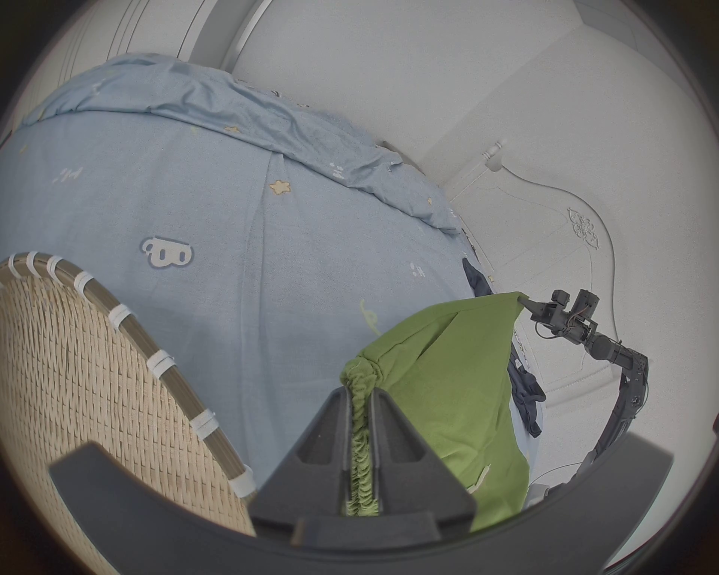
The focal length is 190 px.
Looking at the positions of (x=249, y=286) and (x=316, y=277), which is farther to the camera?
(x=316, y=277)

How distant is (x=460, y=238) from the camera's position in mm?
879

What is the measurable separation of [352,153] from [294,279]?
384 mm

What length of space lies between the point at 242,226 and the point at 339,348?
17.3cm

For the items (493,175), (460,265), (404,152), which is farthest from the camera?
(404,152)

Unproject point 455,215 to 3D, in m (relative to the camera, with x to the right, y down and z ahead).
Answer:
(0.428, -0.325, 0.781)

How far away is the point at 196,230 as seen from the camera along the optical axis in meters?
0.157

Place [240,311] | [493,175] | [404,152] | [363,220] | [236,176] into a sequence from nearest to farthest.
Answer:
[240,311], [236,176], [363,220], [493,175], [404,152]

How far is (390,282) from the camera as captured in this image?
0.315 m

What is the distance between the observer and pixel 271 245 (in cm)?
20.8

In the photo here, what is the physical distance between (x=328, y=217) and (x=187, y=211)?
0.200m

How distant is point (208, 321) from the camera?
13.1 centimetres

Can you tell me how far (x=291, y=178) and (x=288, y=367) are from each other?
299 mm

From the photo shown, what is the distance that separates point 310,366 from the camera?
0.549ft

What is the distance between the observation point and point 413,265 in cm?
39.9

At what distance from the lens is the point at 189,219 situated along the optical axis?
155mm

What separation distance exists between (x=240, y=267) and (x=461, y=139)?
5.584ft

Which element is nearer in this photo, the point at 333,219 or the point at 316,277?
the point at 316,277

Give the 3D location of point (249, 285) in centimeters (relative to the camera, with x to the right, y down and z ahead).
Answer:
(-10.3, -0.2, 16.9)

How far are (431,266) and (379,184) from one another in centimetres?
24.6

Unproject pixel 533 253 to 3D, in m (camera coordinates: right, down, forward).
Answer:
(0.852, -0.168, 0.742)

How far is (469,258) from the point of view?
79.5cm

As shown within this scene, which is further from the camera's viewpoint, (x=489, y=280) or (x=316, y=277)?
(x=489, y=280)
